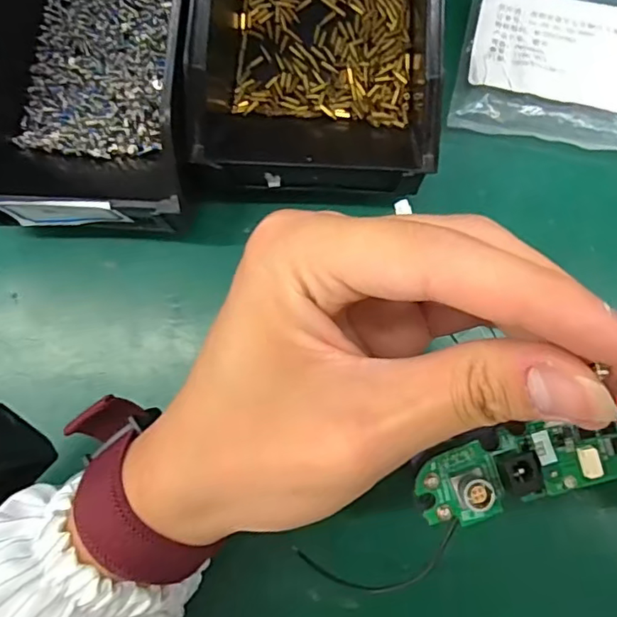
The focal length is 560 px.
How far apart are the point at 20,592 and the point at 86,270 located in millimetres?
145

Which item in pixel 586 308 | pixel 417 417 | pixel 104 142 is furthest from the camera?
pixel 104 142

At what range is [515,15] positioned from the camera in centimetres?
27.9

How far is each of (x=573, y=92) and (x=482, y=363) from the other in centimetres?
21.1

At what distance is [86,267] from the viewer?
27.8 centimetres

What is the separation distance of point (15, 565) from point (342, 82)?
0.24 m

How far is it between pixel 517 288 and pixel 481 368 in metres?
0.03

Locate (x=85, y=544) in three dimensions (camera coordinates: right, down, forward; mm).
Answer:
(-63, 66, 173)

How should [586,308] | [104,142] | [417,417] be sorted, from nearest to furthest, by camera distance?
[586,308], [417,417], [104,142]

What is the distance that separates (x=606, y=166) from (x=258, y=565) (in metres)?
0.25

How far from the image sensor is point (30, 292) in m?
0.28

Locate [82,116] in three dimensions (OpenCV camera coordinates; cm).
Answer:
(-10.8, -9.3, 27.2)

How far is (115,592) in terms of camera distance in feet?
0.58

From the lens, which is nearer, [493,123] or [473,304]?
[473,304]

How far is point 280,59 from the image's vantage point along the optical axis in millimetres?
287

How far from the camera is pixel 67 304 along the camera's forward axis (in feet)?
0.92

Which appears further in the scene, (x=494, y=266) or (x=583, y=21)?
(x=583, y=21)

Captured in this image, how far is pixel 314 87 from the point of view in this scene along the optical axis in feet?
0.93

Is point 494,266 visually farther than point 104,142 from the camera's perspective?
No

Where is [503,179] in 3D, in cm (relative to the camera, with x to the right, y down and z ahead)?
(9.9, -6.5, 27.2)

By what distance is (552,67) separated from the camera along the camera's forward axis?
27.6 centimetres

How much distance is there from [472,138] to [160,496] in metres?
0.21

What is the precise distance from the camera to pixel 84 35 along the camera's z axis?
0.29 metres
